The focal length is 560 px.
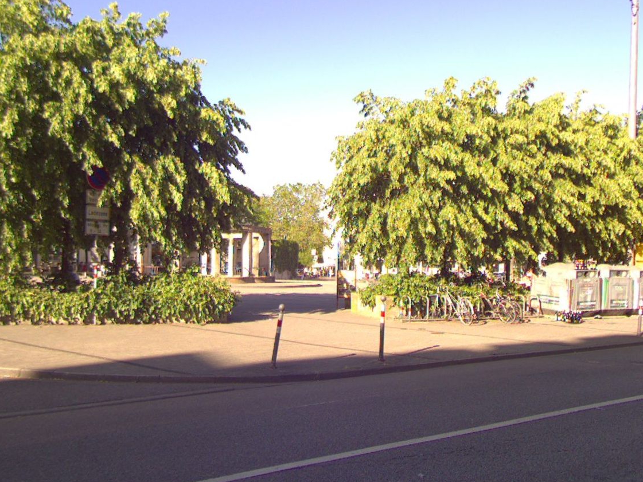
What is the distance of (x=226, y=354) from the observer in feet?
30.6

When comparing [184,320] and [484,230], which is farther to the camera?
[484,230]

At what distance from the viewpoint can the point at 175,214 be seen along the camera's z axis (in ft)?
45.5

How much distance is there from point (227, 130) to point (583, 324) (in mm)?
10640

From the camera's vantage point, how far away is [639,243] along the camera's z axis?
67.6 ft

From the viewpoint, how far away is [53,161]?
15.2 m

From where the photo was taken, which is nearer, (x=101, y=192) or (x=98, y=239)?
(x=101, y=192)

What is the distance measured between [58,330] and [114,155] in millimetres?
4105

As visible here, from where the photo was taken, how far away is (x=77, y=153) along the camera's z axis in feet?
40.9

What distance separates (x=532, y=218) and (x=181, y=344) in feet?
40.0

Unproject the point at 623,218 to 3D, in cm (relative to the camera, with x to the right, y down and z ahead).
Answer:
(1008, -73, 1924)

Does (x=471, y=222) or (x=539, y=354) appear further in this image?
(x=471, y=222)

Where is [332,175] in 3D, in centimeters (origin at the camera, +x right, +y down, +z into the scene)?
(34, -206, 1850)

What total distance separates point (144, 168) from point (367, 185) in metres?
6.85

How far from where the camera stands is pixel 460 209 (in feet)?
53.8

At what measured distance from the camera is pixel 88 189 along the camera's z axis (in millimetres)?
13246

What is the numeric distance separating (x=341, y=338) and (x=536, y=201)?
9582 mm

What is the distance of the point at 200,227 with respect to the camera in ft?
48.4

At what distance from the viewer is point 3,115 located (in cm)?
1108

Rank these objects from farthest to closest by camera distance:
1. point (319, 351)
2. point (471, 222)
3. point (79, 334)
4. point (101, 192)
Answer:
point (471, 222)
point (101, 192)
point (79, 334)
point (319, 351)

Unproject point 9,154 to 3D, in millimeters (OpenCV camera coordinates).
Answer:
(-6588, -1757, 11790)

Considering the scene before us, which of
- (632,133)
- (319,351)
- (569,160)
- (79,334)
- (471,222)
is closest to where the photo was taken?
(319,351)

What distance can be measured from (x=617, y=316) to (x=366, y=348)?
10.5 m
